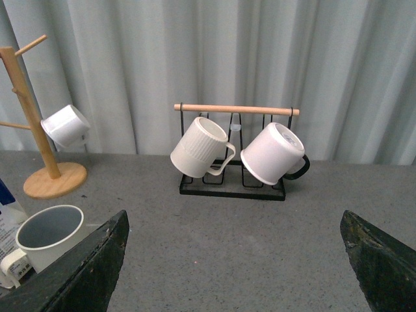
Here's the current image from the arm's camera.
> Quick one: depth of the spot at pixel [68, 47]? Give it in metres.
approx. 0.578 m
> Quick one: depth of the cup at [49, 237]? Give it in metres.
approx. 0.378 m
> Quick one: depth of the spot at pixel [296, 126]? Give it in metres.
approx. 0.679 m
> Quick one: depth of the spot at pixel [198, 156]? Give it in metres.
approx. 0.485 m
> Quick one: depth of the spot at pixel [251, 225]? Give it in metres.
approx. 0.475 m
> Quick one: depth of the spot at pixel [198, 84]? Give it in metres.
approx. 0.624 m
